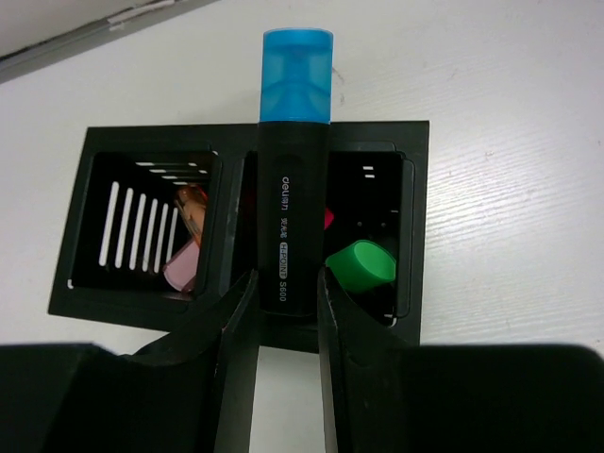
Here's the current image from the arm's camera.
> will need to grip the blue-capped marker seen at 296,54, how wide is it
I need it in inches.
Close to 1.0 in.
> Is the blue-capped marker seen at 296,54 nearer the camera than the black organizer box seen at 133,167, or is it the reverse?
The blue-capped marker is in front.
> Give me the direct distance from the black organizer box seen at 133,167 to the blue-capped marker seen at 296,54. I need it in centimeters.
approx 14.0 cm
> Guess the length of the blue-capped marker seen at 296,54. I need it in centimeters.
Estimated 10.1 cm.
